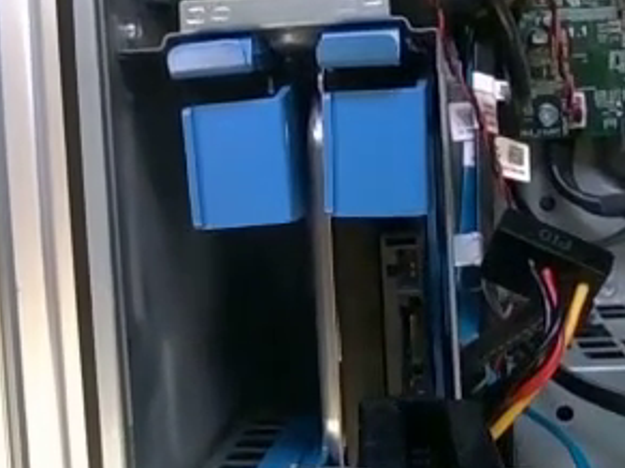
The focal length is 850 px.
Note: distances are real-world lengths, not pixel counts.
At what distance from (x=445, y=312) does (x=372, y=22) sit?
0.06 metres

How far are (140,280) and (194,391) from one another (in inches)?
1.81

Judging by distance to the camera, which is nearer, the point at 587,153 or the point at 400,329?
the point at 400,329

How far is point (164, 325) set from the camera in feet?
0.70

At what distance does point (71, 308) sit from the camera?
359 mm

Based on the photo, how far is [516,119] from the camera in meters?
0.27

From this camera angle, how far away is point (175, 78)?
176mm

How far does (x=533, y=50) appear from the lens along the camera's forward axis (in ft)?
0.97

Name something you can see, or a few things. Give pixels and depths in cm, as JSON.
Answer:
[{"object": "disk", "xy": [379, 162], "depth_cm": 17.4}]

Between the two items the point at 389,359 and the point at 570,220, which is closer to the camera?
the point at 389,359

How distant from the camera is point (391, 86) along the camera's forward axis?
174mm

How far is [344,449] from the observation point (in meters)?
0.19

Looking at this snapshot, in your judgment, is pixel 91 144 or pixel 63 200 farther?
pixel 63 200

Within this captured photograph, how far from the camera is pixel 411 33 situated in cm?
17.1

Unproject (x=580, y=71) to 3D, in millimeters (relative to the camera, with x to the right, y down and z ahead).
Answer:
(95, -58, 294)

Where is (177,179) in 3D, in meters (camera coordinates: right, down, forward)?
(-0.033, -0.014, 0.211)

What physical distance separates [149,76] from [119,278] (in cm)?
4.4
